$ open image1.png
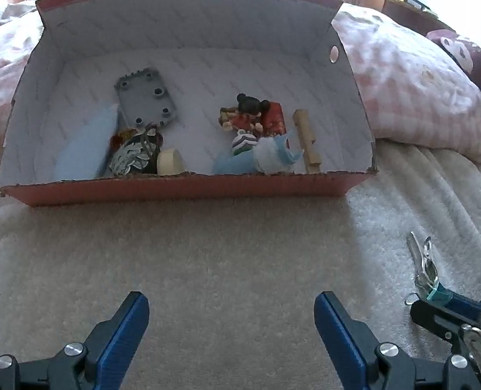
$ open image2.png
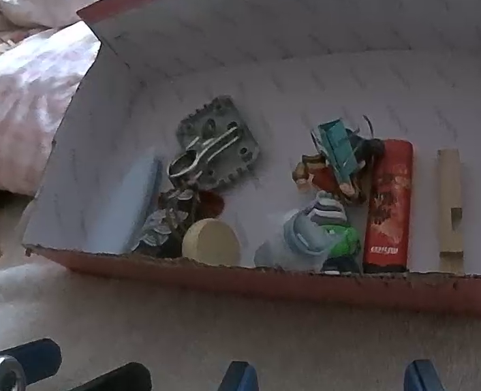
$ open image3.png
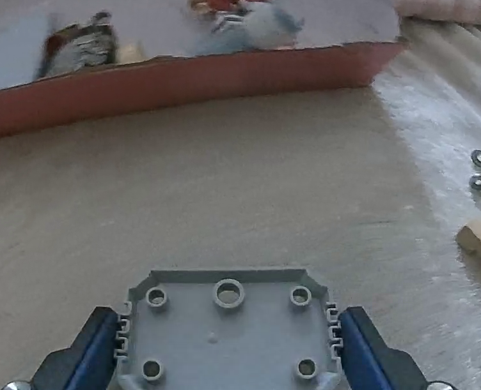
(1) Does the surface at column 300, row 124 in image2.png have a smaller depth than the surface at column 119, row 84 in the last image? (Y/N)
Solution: N.
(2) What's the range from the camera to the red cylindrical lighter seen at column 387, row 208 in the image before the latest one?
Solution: Approx. 0.18 meters.
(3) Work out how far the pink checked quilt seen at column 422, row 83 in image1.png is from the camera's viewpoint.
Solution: Approx. 0.29 meters.
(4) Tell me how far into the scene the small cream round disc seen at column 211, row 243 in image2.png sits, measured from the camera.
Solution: Approx. 0.20 meters.
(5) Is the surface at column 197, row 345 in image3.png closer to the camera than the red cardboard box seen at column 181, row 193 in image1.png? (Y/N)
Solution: Y.
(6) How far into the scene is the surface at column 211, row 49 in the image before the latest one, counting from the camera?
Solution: Approx. 0.29 meters.
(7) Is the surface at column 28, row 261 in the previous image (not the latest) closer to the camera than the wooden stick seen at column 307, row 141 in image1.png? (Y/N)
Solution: N.
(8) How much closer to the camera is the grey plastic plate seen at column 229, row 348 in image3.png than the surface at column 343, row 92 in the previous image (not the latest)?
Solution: 0.13 meters.
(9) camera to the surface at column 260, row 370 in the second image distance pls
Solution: Approx. 0.17 meters.
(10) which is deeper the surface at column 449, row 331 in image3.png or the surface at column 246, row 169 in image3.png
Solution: The surface at column 246, row 169 in image3.png.
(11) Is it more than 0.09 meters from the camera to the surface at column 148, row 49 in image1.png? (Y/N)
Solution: Y.
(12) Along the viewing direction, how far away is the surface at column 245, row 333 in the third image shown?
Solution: Approx. 0.11 meters.
